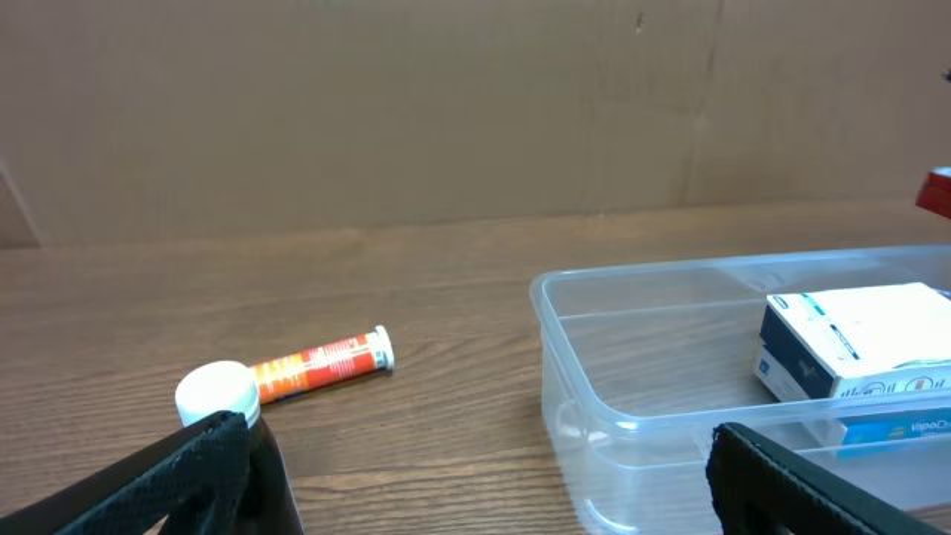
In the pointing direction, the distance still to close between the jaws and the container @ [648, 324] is 213 millimeters.
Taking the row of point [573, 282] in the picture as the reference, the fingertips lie below it.
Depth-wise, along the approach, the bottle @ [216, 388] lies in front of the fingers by 84 millimeters.
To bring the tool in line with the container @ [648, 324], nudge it right.
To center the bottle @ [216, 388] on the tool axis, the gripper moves 106 millimeters to the left and 58 millimeters down.
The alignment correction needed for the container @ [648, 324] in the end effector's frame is 119 millimeters to the right and 109 millimeters down.
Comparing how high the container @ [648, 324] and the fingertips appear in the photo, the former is higher.
